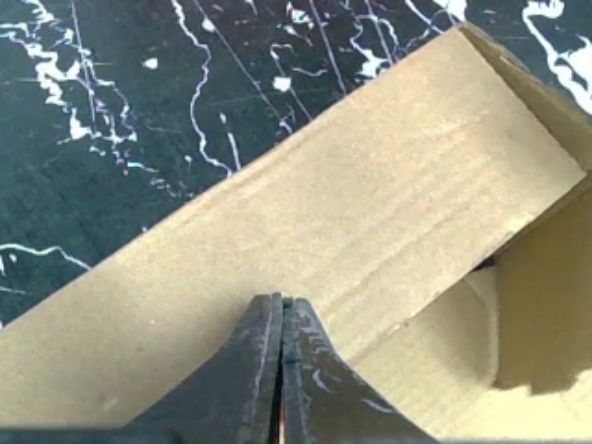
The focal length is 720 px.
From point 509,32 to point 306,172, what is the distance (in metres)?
0.168

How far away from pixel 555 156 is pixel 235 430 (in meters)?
0.121

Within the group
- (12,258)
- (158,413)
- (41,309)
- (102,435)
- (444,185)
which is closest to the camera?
(102,435)

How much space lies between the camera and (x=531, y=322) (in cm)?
21.0

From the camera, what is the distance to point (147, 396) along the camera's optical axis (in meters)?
0.142

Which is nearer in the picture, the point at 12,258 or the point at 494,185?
the point at 494,185

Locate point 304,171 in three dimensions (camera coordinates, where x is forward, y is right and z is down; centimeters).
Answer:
(16.1, 0.2, -1.1)

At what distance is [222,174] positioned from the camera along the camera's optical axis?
25.6cm

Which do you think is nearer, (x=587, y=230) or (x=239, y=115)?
(x=587, y=230)

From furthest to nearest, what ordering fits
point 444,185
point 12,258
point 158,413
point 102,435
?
point 12,258 > point 444,185 > point 158,413 > point 102,435

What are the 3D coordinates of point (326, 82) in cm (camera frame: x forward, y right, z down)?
(27.3, 1.1, -5.3)

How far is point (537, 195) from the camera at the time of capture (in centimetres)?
16.8

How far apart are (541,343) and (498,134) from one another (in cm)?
7.0

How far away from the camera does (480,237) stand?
0.163m

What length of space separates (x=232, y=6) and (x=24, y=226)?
113 mm

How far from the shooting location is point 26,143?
25.0cm

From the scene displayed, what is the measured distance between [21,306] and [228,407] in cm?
16.7

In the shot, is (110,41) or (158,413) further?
(110,41)

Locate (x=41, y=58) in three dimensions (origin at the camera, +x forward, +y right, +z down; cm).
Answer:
(26.0, -9.2, -5.9)

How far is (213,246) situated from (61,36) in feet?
0.491

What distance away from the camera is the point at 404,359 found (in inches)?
9.39

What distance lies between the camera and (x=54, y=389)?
139mm

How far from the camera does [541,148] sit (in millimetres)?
172
